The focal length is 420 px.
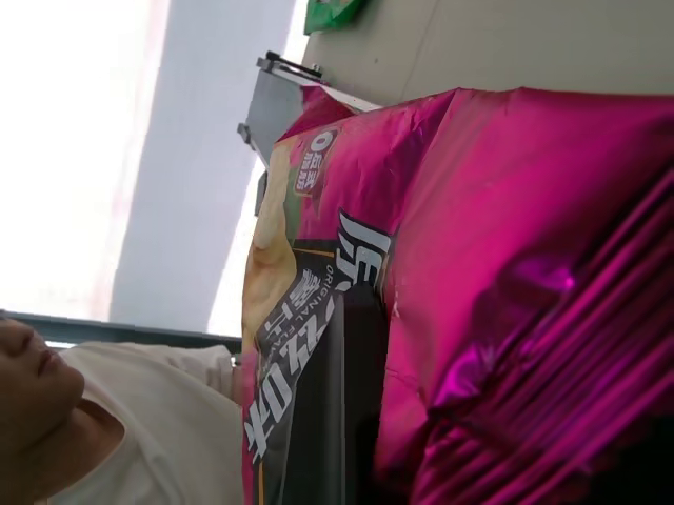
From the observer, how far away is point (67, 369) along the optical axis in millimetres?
439

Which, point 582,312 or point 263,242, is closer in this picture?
point 582,312

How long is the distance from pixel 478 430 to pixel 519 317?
22 millimetres

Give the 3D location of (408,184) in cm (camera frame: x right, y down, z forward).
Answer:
(1.6, -1.6, 9.4)

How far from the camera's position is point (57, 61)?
0.786 meters

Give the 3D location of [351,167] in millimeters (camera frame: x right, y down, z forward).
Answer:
(4, -23, 113)

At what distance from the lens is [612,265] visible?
0.064 metres

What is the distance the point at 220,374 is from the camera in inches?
26.17

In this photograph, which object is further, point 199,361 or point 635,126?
point 199,361

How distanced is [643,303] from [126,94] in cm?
96.5

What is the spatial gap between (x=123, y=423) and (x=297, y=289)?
0.444 meters

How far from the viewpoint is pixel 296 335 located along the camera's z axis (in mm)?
127

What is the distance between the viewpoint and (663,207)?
0.201 feet

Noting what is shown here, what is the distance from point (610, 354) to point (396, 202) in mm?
53

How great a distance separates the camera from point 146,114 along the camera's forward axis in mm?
858

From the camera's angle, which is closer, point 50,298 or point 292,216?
point 292,216

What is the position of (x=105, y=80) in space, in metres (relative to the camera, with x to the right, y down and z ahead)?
(-0.459, -0.344, 0.817)

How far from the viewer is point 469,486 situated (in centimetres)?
7.3

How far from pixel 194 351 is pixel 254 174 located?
1.488ft

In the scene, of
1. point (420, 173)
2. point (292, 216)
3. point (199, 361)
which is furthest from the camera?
point (199, 361)

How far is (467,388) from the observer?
0.075m

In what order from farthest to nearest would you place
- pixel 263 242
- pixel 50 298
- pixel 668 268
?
pixel 50 298 → pixel 263 242 → pixel 668 268

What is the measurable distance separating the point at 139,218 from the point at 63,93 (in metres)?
0.287
